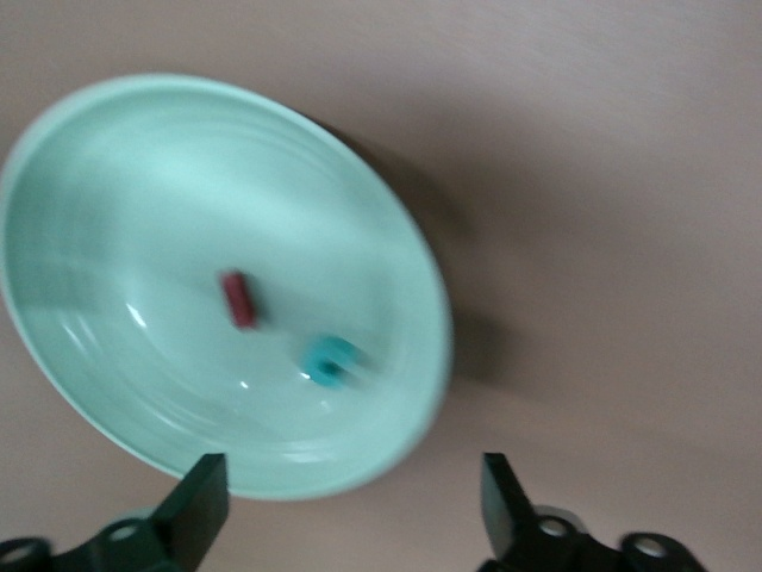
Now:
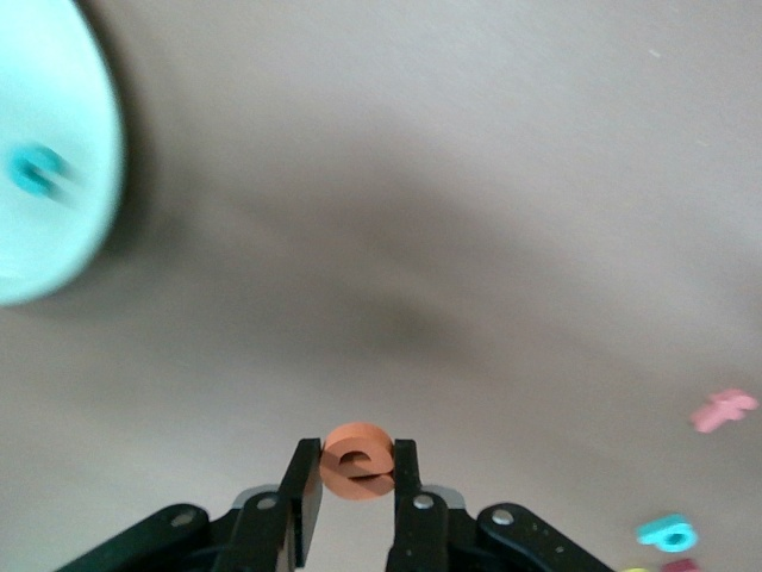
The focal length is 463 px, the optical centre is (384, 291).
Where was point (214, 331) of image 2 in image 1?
hidden
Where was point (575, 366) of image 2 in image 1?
out of view
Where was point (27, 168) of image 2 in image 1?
[327, 365]
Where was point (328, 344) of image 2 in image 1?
[651, 500]
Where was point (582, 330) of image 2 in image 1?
out of view
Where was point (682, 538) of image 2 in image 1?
out of view
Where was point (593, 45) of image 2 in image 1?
out of view
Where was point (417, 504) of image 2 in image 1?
on the gripper
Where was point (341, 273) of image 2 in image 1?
[678, 431]
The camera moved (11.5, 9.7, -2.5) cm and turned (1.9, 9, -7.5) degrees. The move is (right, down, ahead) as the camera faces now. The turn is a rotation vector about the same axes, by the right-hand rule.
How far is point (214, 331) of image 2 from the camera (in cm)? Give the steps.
Same point in image 1: hidden, so can't triangulate
Depth ≈ 27.2 cm
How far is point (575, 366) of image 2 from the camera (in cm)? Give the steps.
Same point in image 1: out of view, so can't triangulate
Depth ≈ 26.5 cm
